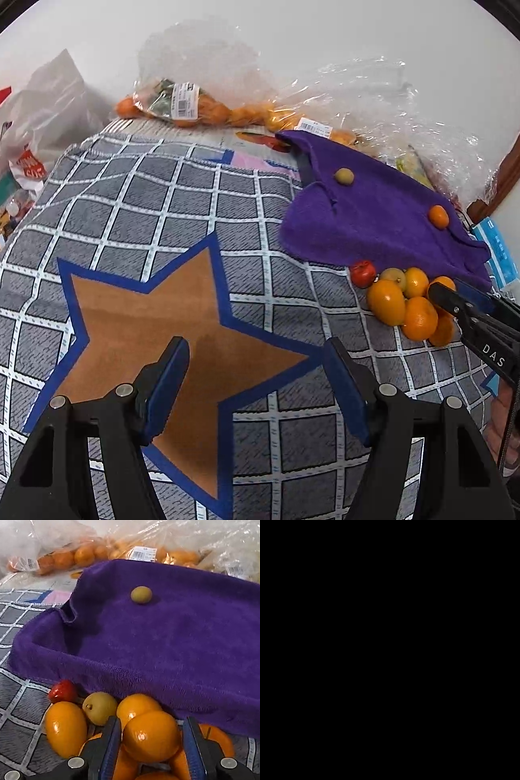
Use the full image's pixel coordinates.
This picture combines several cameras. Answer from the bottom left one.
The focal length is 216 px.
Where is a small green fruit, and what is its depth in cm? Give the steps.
Location: (141, 595)
Opposite edges: (130, 595), (152, 595)
Span in pixels = 152 - 130 = 22 px
Actual span ≈ 2.7 cm
Distance = focal length · actual span / span in pixels = 216 · 2.7 / 22 = 26.5 cm
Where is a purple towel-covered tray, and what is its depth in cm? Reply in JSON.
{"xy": [182, 657], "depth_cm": 20.7}
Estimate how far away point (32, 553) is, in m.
0.297
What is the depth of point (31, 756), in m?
0.137
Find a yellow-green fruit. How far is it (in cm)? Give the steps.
Location: (100, 708)
Opposite edges: (87, 717), (112, 696)
Span in pixels = √((112 - 87)² + (717 - 696)²) = 33 px
Actual span ≈ 2.4 cm
Distance = focal length · actual span / span in pixels = 216 · 2.4 / 33 = 15.7 cm
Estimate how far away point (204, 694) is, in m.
0.143
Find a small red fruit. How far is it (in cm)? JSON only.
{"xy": [62, 691], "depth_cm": 16.0}
